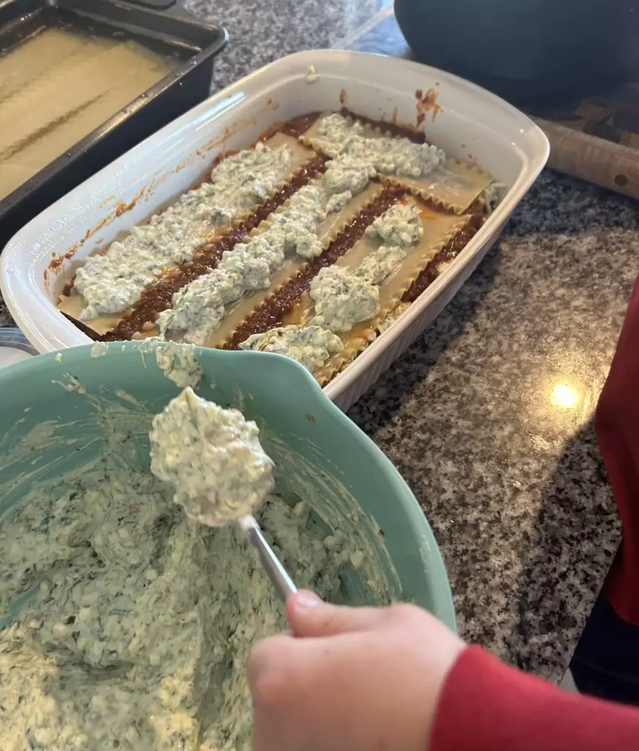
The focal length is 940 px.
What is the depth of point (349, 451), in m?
0.45
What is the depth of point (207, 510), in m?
0.46
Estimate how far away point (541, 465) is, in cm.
55.2
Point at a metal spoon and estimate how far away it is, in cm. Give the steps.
Position in the image: (196, 464)
Edge pixels: (171, 400), (292, 593)
Apparent size = sqrt((292 - 171)^2 + (593 - 400)^2) = 228 px
Physical size ≈ 11.0 cm
Depth = focal length * physical size / apparent size = 940 * 11.0 / 228 = 45.4 cm
